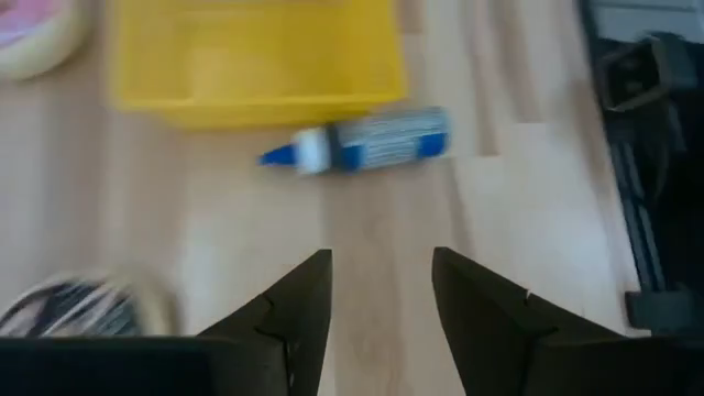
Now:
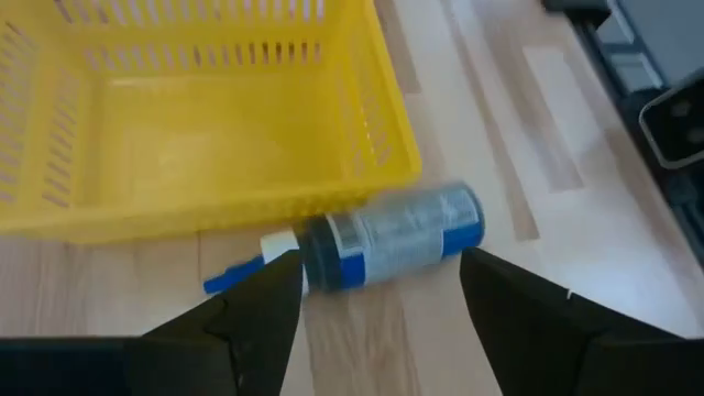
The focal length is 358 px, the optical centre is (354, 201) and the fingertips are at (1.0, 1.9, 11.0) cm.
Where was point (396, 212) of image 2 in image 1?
[388, 122]
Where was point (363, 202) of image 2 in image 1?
[366, 113]
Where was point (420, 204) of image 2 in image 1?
[406, 118]
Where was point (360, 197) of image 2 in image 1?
[364, 108]
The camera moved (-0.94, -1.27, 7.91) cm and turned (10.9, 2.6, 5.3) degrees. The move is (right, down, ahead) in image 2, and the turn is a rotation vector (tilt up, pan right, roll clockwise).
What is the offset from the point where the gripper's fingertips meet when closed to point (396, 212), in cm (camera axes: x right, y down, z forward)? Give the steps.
In image 1: (388, 122)
Lens distortion: small
With the camera's turn undone = (388, 122) rotated by (-10.9, -2.6, -5.3) degrees = (367, 189)
Disparity in x = 367 - 396 = -29 px
Pixels from centre = 367 - 354 = 13 px
Depth = (focal length * move right - pixels from centre * move ahead) / disparity = (358 * (-0.94) - 13 * 7.91) / (-29) = (-336.52 - 102.83) / (-29) = -439.35 / (-29) = 15.2 cm
Right of the camera = (x - centre x) * depth / focal length = (396 - 354) * 15.2 / 358 = 1.8 cm
Down from the camera = (y - centre y) * depth / focal length = (212 - 201) * 15.2 / 358 = 0.5 cm
Offset = (right, down, depth) - fingertips = (1.8, 0.5, 15.2) - (1.0, 1.9, 11.0) = (0.8, -1.4, 4.2) cm
Is that point where the fingertips would close? no
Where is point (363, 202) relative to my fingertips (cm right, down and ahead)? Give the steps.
In image 1: (366, 113)
Lens distortion: small
With the camera's turn undone = (366, 113) rotated by (-10.9, -2.6, -5.3) degrees = (345, 183)
Disparity in y = 183 - 202 = -19 px
Pixels from centre = 183 - 201 = -18 px
Depth = (focal length * move down - pixels from centre * move ahead) / disparity = (358 * (-1.27) - (-18) * 7.91) / (-19) = (-454.66 - (-142.38)) / (-19) = -312.28 / (-19) = 16.4 cm
Right of the camera = (x - centre x) * depth / focal length = (363 - 354) * 16.4 / 358 = 0.4 cm
Down from the camera = (y - centre y) * depth / focal length = (202 - 201) * 16.4 / 358 = 0.0 cm
Offset = (right, down, depth) - fingertips = (0.4, 0.0, 16.4) - (1.0, 1.9, 11.0) = (-0.6, -1.9, 5.4) cm
Is that point where the fingertips would close? no
